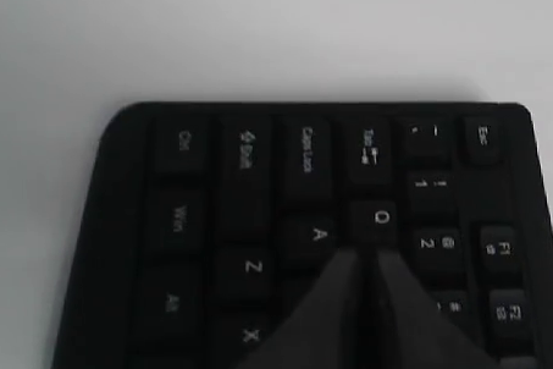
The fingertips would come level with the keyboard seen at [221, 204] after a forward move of 59 mm.
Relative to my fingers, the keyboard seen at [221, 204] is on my left.
